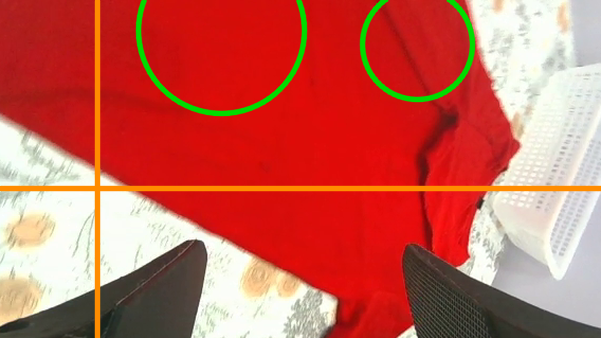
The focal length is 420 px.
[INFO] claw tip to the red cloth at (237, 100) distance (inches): 6
